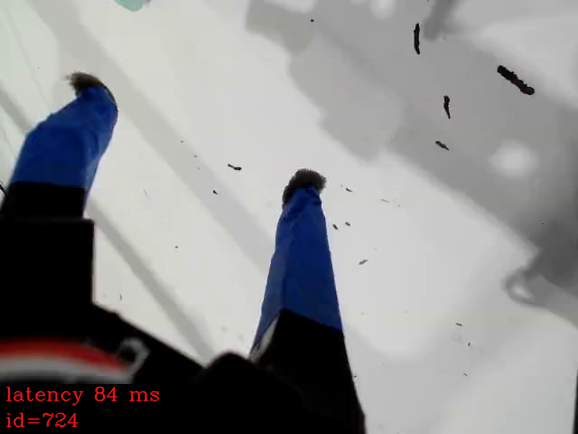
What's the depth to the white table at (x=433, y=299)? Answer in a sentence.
In camera coordinates, the white table at (x=433, y=299) has a depth of 229 millimeters.
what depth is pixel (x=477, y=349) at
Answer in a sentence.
From the viewpoint of this photo, pixel (x=477, y=349) is 230 millimeters away.
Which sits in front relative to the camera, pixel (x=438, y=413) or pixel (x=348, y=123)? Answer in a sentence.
Comparing how far pixel (x=438, y=413) and pixel (x=348, y=123) are from the camera, the nearer is pixel (x=348, y=123).
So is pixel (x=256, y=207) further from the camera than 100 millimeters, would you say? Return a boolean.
True
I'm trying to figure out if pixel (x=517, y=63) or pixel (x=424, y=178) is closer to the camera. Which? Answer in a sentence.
In the depth comparison of pixel (x=517, y=63) and pixel (x=424, y=178), the closer one is pixel (x=517, y=63).
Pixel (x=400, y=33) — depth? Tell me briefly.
The camera sees pixel (x=400, y=33) at a depth of 176 millimeters.
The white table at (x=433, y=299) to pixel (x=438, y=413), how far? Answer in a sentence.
In the real scene, the white table at (x=433, y=299) and pixel (x=438, y=413) are separated by 86 millimeters, point to point.
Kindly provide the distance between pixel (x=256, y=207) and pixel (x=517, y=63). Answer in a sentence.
A string stretched from pixel (x=256, y=207) to pixel (x=517, y=63) would measure 158 millimeters.
